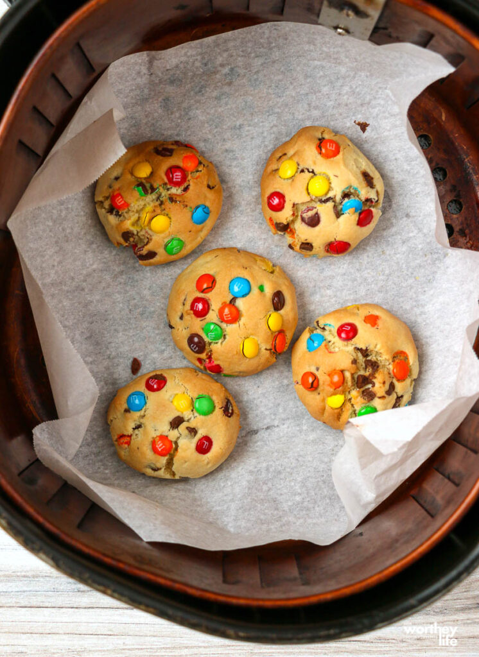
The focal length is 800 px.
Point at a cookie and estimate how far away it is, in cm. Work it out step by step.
Pixel: (174, 423)
Edge pixels: (108, 422), (238, 425)
Apparent span = sqrt((238 - 108)**2 + (425 - 422)**2) = 130 px
Physical span ~ 6.9 cm
Depth = focal length * physical span / apparent span = 800 * 6.9 / 130 = 42.5 cm
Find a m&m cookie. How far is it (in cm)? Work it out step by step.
Pixel: (321, 193)
Edge pixels: (296, 133), (347, 252)
Apparent span = sqrt((347 - 296)**2 + (252 - 133)**2) = 129 px
Physical span ~ 6.9 cm
Depth = focal length * physical span / apparent span = 800 * 6.9 / 129 = 42.8 cm
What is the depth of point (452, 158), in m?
0.425
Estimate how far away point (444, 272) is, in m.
0.435
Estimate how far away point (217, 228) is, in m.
0.449
